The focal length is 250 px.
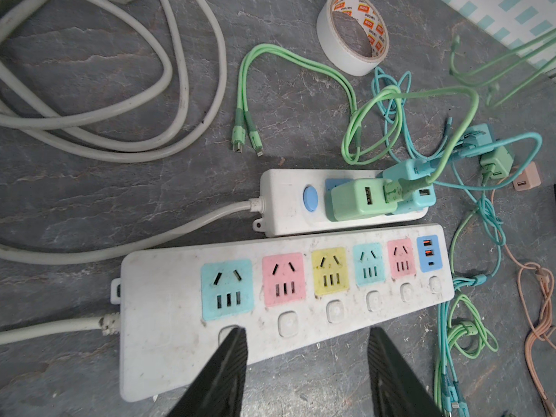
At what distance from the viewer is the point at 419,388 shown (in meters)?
0.06

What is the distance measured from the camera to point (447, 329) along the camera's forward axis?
277mm

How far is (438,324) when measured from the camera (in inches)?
10.49

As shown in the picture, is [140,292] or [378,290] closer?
[140,292]

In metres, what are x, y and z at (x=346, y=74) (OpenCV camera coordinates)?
(0.082, -0.149, 0.288)

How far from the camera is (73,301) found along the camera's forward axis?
6.87 inches

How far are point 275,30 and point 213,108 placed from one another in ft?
0.38

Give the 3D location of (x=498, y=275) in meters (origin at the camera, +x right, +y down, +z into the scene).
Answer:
(0.320, 0.091, 0.337)

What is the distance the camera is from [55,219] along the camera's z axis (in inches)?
6.97

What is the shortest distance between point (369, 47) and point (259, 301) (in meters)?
0.31

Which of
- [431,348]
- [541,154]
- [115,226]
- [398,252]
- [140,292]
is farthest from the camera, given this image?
[541,154]

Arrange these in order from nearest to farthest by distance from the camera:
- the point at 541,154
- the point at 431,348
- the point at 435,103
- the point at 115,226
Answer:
the point at 115,226, the point at 431,348, the point at 435,103, the point at 541,154

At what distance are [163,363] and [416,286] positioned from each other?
0.714ft

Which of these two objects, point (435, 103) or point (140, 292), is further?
point (435, 103)

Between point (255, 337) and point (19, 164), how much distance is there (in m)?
0.18

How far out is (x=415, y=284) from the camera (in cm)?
23.9

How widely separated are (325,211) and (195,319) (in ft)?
0.40

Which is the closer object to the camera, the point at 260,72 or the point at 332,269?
the point at 332,269

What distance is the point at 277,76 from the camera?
0.25m

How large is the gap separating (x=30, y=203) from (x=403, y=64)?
1.331 feet

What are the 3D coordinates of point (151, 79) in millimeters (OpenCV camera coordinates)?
(-99, -96, 210)

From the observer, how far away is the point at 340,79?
0.915 feet

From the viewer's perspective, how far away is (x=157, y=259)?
0.546 ft
